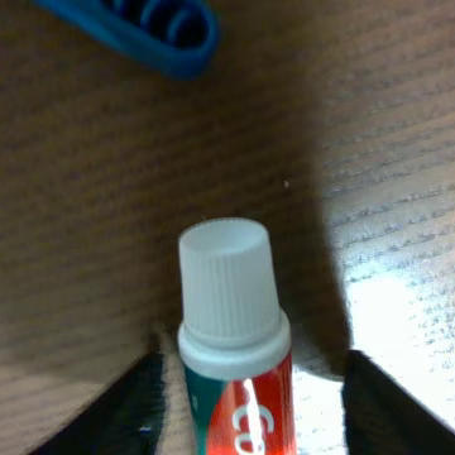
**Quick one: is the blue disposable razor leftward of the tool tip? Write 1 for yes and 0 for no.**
1

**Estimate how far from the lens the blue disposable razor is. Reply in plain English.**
The depth at the blue disposable razor is 6.8 cm.

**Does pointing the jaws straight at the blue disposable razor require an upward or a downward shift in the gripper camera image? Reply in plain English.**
Per the wrist feed, pointing the jaws at the blue disposable razor needs a move up.

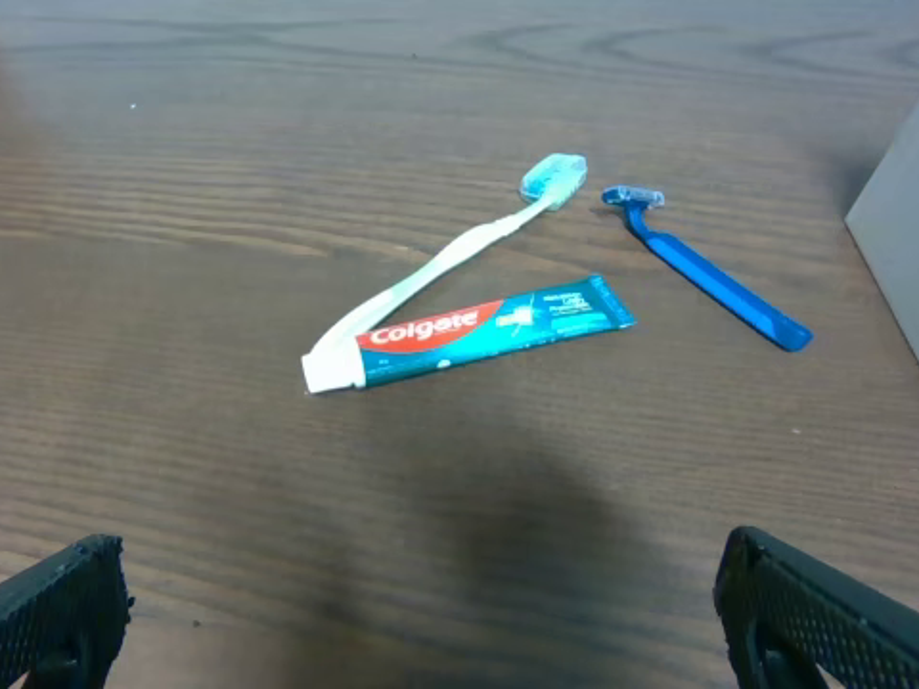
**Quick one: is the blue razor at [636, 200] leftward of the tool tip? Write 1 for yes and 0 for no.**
0

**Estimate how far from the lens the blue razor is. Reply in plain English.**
The depth at the blue razor is 32.4 cm.

